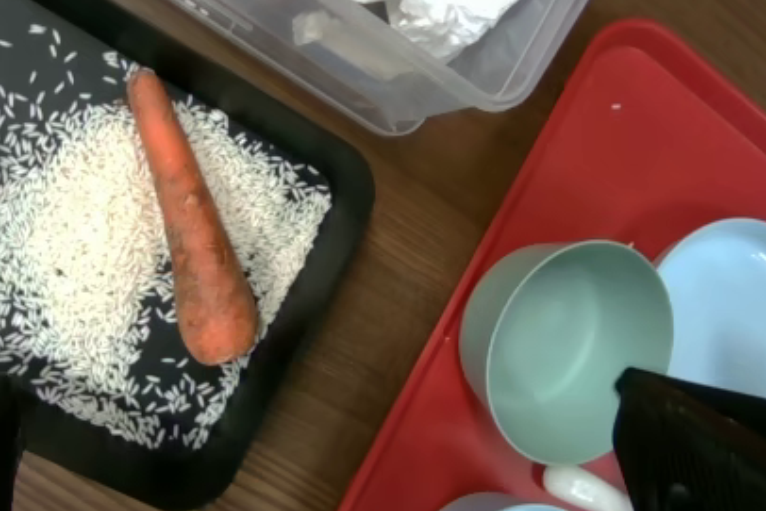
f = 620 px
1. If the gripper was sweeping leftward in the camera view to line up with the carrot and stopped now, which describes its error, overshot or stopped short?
Stopped short
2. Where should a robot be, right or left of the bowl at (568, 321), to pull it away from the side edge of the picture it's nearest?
Left
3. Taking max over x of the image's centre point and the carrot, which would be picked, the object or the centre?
The centre
